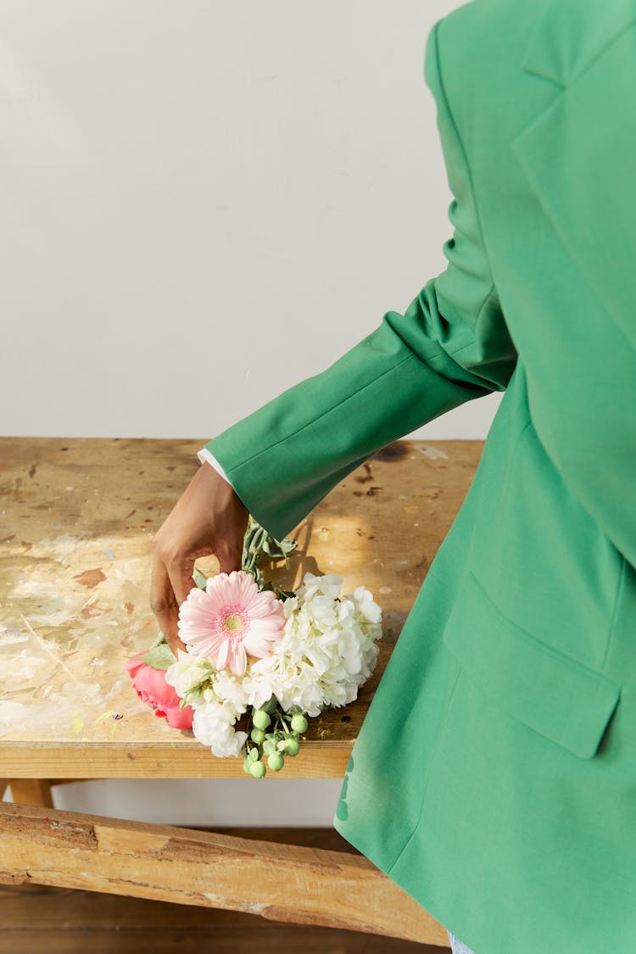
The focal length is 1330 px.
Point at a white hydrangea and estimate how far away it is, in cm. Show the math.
Location: (292, 664)
Edge pixels: (192, 722), (380, 610)
Size in the image = √((380 − 192)² + (722 − 610)²) = 219 px
Real size ≈ 19.2 cm
Distance from the camera = focal length × real size / size in the image = 1330 × 19.2 / 219 = 116.6 cm
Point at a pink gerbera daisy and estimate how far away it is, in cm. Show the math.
Location: (231, 620)
Edge pixels: (178, 628), (282, 611)
Size in the image = √((282 − 178)² + (628 − 611)²) = 105 px
Real size ≈ 9.2 cm
Distance from the camera = focal length × real size / size in the image = 1330 × 9.2 / 105 = 116.5 cm
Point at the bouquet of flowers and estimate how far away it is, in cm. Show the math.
Location: (260, 656)
Edge pixels: (155, 714), (371, 597)
Size in the image = √((371 − 155)² + (714 − 597)²) = 246 px
Real size ≈ 21.6 cm
Distance from the camera = focal length × real size / size in the image = 1330 × 21.6 / 246 = 116.8 cm
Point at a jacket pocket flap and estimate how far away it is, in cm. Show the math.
Location: (529, 673)
Edge pixels: (453, 609), (602, 734)
Size in the image = √((602 − 453)² + (734 − 609)²) = 194 px
Real size ≈ 14.2 cm
Distance from the camera = focal length × real size / size in the image = 1330 × 14.2 / 194 = 97.4 cm
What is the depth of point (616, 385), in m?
0.825
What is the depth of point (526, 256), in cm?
83.8
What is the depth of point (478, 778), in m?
1.038
